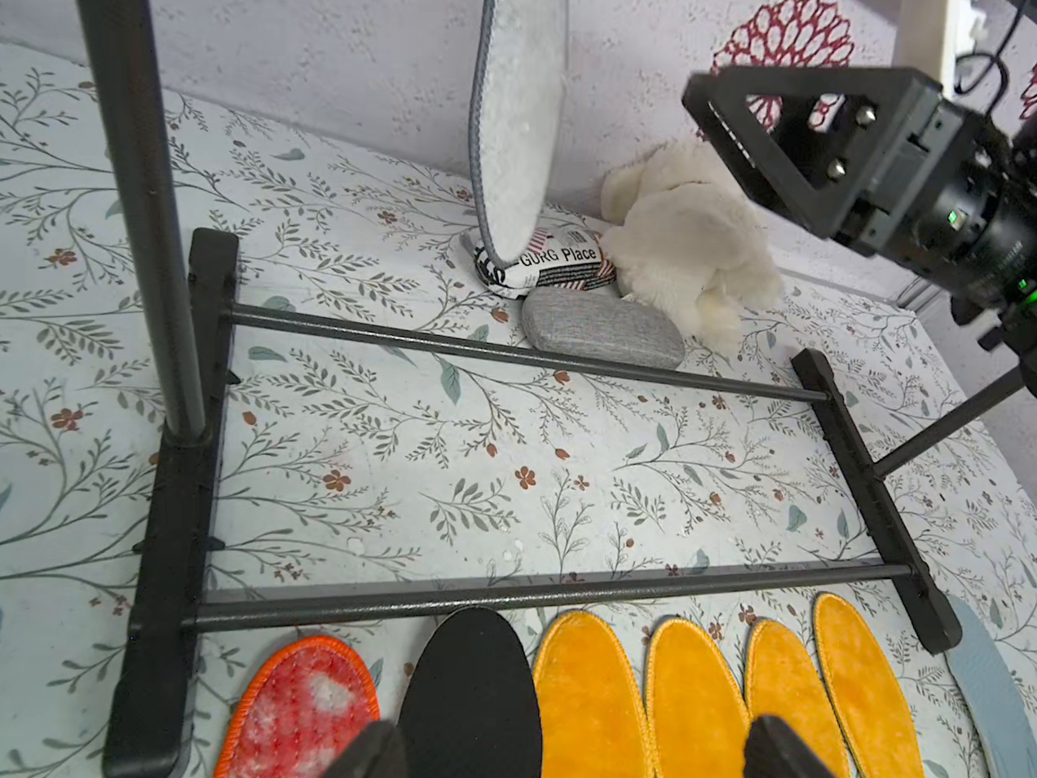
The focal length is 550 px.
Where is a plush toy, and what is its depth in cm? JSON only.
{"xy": [688, 242], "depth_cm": 49.9}
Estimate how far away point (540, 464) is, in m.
0.398
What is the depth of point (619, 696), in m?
0.328
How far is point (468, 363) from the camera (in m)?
0.420
